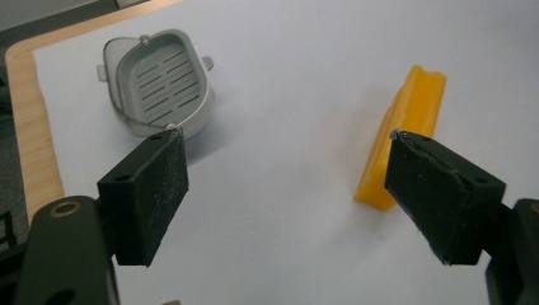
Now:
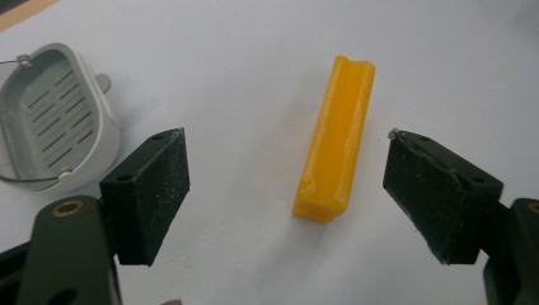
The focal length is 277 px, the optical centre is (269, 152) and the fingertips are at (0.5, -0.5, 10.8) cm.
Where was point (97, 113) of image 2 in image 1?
[205, 83]
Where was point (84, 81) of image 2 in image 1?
[196, 58]
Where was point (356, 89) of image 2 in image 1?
[431, 92]
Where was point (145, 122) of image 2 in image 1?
[228, 105]
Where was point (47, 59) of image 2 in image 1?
[161, 41]
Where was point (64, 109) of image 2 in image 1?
[169, 81]
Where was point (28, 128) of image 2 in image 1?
[135, 93]
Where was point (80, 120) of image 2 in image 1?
[183, 89]
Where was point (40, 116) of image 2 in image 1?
[146, 84]
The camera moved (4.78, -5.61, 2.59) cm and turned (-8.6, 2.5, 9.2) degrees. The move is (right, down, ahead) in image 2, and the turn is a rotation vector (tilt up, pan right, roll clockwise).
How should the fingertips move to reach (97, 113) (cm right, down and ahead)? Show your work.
Same point in image 1: (205, 83)
Lens distortion: small
Without the rotation = (205, 83) rotated by (8.6, -2.5, -9.2) degrees = (174, 49)
Shift in x = 174 − 97 = 77 px
Pixels from centre = 174 − 269 = -95 px
Depth = (focal length × move right − pixels from centre × move ahead) ÷ shift = (277 × 4.78 − (-95) × 2.59) ÷ 77 = (1324.06 − (-246.05)) ÷ 77 = 1570.11 ÷ 77 = 20.4 cm
Right of the camera = (x − centre x) × depth ÷ focal length = (97 − 269) × 20.4 ÷ 277 = -12.7 cm
Down from the camera = (y − centre y) × depth ÷ focal length = (113 − 152) × 20.4 ÷ 277 = -2.9 cm
Offset = (right, down, depth) − fingertips = (-12.7, -2.9, 20.4) − (0.5, -0.5, 10.8) = (-13.2, -2.4, 9.6) cm
Between the fingers? no
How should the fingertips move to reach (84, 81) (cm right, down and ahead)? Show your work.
Same point in image 1: (196, 58)
Lens distortion: small
Without the rotation = (196, 58) rotated by (8.6, -2.5, -9.2) degrees = (159, 23)
Shift in x = 159 − 84 = 75 px
Pixels from centre = 159 − 269 = -110 px
Depth = (focal length × move right − pixels from centre × move ahead) ÷ shift = (277 × 4.78 − (-110) × 2.59) ÷ 75 = (1324.06 − (-284.9)) ÷ 75 = 1608.96 ÷ 75 = 21.5 cm
Right of the camera ≈ -14.5 cm
Down from the camera ≈ -5.6 cm
Offset = (right, down, depth) − fingertips = (-14.5, -5.6, 21.5) − (0.5, -0.5, 10.8) = (-15.0, -5.1, 10.7) cm
Between the fingers? no
